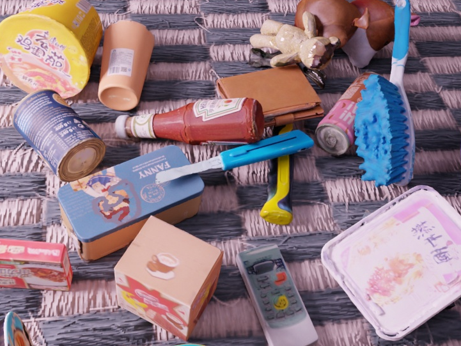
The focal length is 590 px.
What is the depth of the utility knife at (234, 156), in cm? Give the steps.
Edges: (156, 182), (309, 136)
Physical size across the view ≈ 20.9 cm
Size in the image = √((309 − 156)² + (182 − 136)²) = 160 px
Depth = focal length × physical size / size in the image = 590 × 20.9 / 160 = 77.1 cm
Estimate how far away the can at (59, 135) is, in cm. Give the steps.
Edges: (23, 98), (92, 171)
Physical size across the view ≈ 13.2 cm
Size in the image = √((92 − 23)² + (171 − 98)²) = 100 px
Depth = focal length × physical size / size in the image = 590 × 13.2 / 100 = 77.9 cm
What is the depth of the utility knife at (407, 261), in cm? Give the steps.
Edges: (365, 298), (452, 239)
Physical size across the view ≈ 13.6 cm
Size in the image = √((452 − 365)² + (298 − 239)²) = 105 px
Depth = focal length × physical size / size in the image = 590 × 13.6 / 105 = 76.4 cm
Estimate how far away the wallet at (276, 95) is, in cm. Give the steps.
Edges: (219, 96), (307, 79)
Physical size across the view ≈ 13.1 cm
Size in the image = √((307 − 219)² + (96 − 79)²) = 90 px
Depth = focal length × physical size / size in the image = 590 × 13.1 / 90 = 85.9 cm
